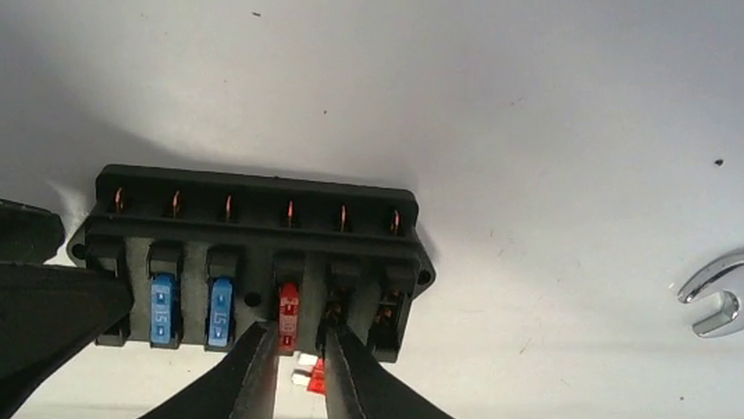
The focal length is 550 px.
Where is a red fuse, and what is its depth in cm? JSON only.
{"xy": [289, 304], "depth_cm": 15.1}
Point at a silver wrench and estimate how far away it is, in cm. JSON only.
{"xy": [726, 279], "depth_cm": 18.8}
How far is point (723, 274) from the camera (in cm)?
18.7
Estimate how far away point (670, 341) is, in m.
0.206
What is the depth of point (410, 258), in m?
0.152
